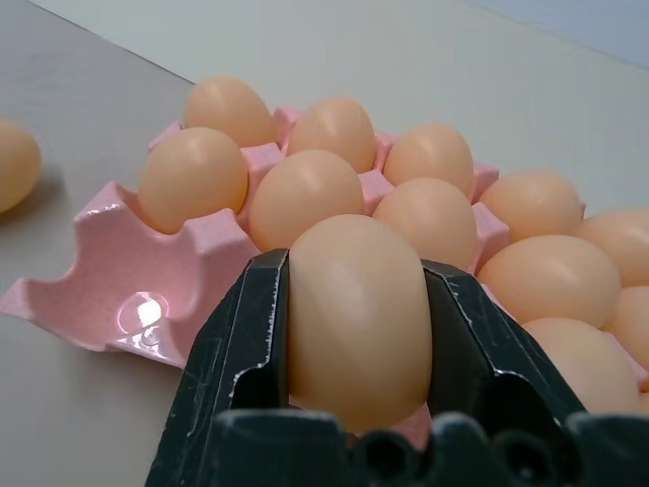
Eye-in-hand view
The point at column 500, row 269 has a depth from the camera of 139 mm.
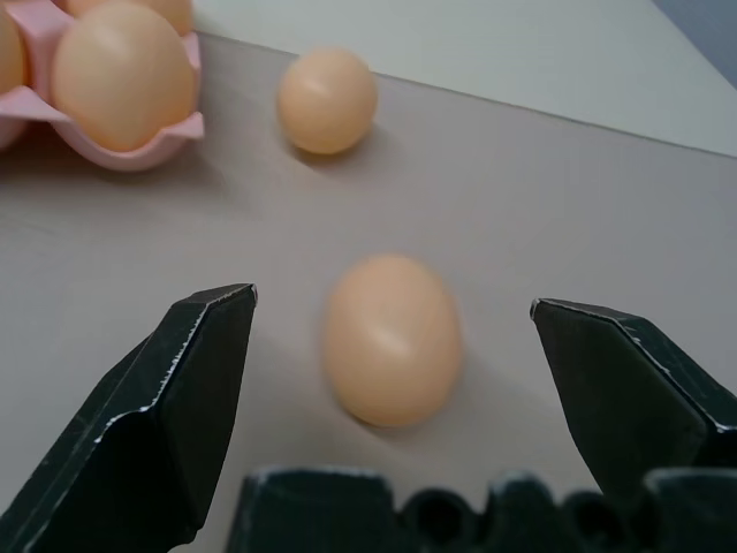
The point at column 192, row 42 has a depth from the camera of 181 mm.
